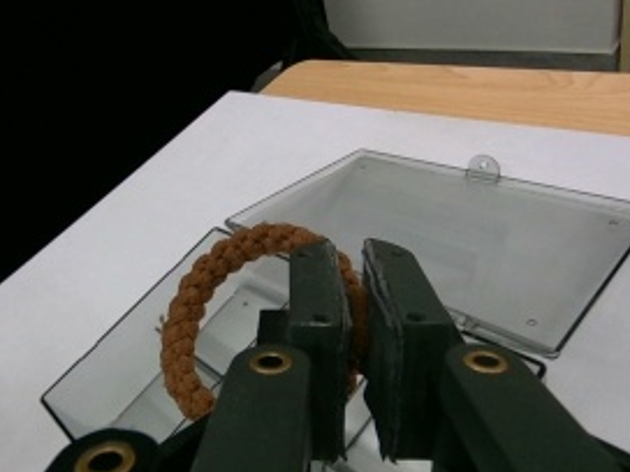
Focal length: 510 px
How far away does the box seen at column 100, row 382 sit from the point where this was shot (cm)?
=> 24.7 centimetres
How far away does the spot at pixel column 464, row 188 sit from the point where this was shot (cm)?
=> 29.6 centimetres
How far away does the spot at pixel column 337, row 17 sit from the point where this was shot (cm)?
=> 156.4 centimetres
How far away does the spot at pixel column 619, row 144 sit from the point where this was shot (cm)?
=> 28.1 centimetres
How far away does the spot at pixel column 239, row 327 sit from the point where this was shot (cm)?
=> 27.7 centimetres
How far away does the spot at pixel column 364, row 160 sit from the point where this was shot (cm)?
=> 34.8 centimetres
